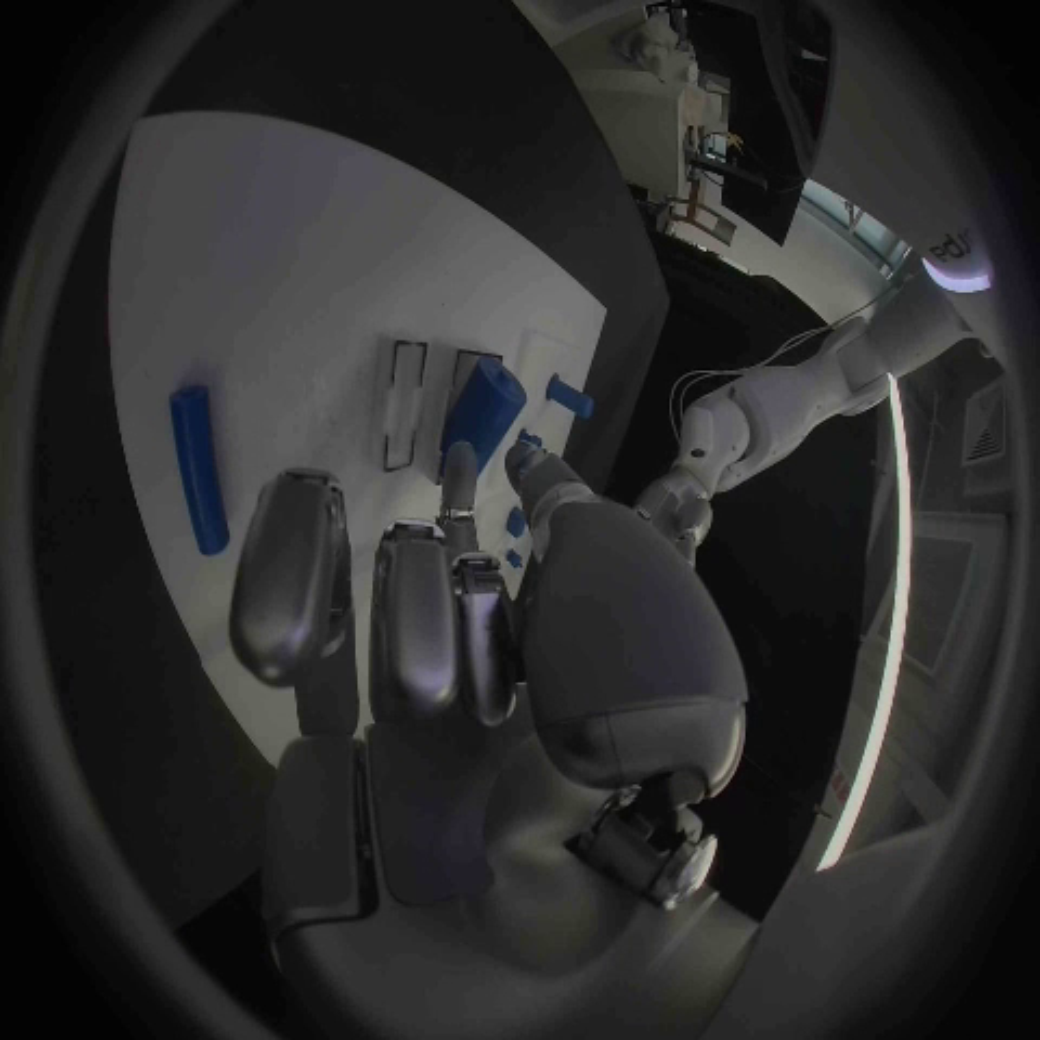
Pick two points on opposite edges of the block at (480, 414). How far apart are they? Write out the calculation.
Actual size ≈ 3.0 cm
Opposite edges: (456, 401), (506, 428)
Apparent size = √((506 - 456)² + (428 - 401)²) = 57 px
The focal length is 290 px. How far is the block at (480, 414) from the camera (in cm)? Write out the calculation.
Depth = focal length × actual size / apparent size = 290 × 3.0 / 57 = 15.3 cm
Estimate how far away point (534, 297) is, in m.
0.20
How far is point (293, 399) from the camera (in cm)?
9.8
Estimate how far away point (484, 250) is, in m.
0.14
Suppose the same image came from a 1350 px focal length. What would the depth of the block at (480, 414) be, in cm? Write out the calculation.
Depth = focal length × actual size / apparent size = 1350 × 3.0 / 57 = 71.1 cm
